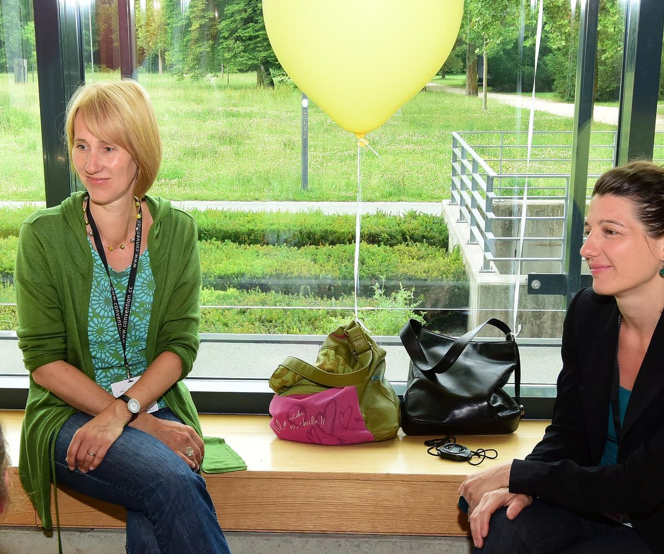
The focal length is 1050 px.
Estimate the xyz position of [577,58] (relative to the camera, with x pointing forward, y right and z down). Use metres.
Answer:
(2.87, 0.65, -0.58)

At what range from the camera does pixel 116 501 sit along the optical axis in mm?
2218

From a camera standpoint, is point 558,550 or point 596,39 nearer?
point 558,550

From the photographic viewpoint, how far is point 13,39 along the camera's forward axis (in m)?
2.92

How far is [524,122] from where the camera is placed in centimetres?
291

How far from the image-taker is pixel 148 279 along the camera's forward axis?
7.97ft

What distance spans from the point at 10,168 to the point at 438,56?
4.27 feet

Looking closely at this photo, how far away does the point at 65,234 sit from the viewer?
7.85 ft

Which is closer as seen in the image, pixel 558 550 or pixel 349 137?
pixel 558 550

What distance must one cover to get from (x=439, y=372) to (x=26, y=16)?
4.89 feet

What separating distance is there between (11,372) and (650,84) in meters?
2.00

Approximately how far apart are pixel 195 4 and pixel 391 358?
1.15 meters

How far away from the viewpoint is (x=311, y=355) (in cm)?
306

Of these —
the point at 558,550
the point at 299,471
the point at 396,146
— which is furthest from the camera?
the point at 396,146

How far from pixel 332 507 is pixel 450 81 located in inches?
46.5

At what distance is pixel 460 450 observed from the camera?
103 inches

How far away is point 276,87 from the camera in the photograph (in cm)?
295

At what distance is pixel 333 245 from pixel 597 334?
1.01m

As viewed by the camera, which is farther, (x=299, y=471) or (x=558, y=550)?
(x=299, y=471)

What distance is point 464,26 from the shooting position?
9.37 feet

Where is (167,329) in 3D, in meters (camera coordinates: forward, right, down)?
(2.43, -0.38, 0.12)

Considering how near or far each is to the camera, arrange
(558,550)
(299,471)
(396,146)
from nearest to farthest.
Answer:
(558,550), (299,471), (396,146)

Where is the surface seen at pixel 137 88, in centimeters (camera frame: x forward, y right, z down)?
(237, -44, -42)
